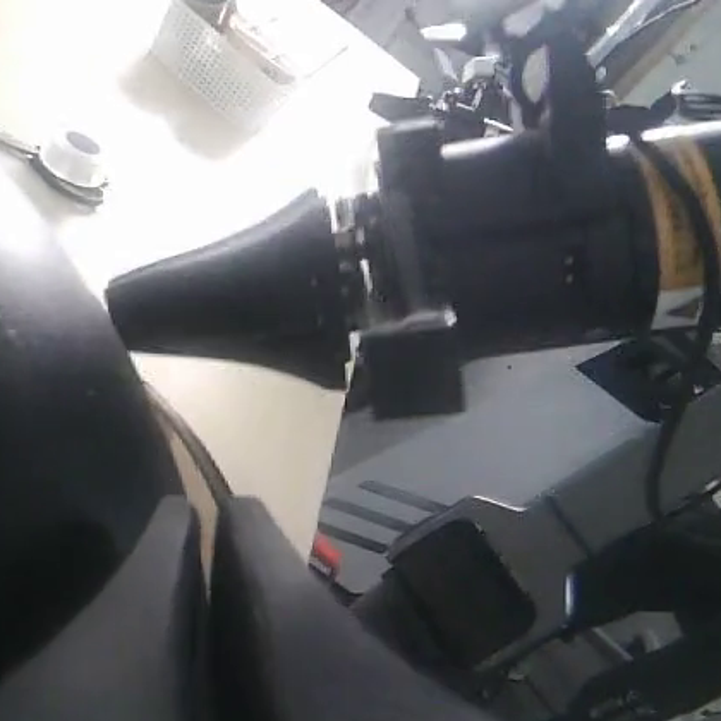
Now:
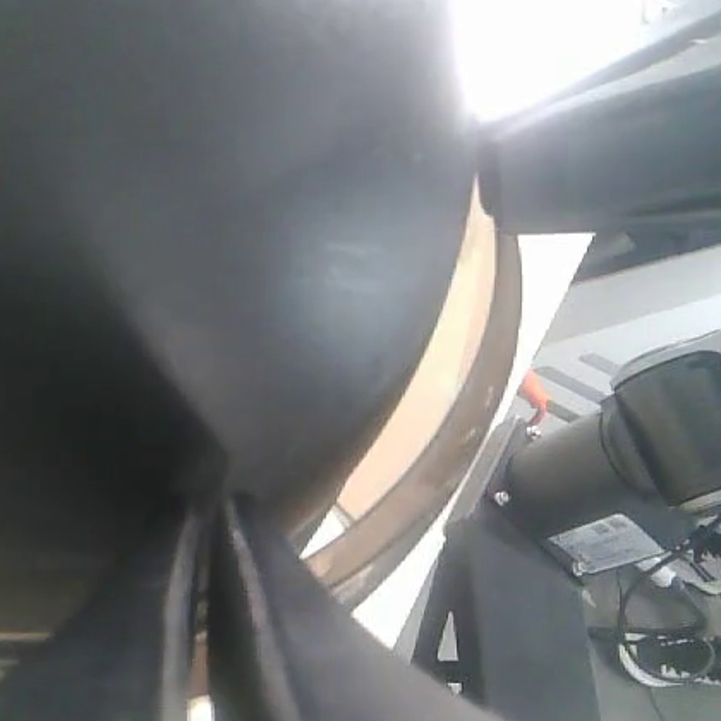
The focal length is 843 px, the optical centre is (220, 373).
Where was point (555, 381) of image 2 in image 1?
[347, 512]
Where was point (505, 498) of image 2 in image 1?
hidden
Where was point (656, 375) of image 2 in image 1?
[424, 550]
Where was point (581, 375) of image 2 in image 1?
[367, 502]
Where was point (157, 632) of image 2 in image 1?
on the gripper
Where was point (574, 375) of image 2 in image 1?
[361, 503]
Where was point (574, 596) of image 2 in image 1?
out of view
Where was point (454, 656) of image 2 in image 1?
out of view
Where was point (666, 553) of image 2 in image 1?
hidden
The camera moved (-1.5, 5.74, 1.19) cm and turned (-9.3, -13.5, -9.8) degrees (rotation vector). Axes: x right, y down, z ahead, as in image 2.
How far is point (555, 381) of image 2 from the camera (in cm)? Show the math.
Match in image 1: (347, 512)
Lens distortion: small
Without the rotation = (347, 512) rotated by (9.3, 13.5, 9.8) degrees = (542, 416)
Shift in y = 416 - 381 = 35 px
Pixels from centre = 416 - 373 = 43 px
Depth = (focal length · move down - pixels from centre · move ahead) / shift = (843 · 5.74 - 43 · 1.19) / 35 = (4838.82 - 51.17) / 35 = 4787.65 / 35 = 136.8 cm
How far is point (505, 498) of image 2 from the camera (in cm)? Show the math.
Match in image 1: hidden, so can't triangulate
Estimated depth ≈ 57.4 cm
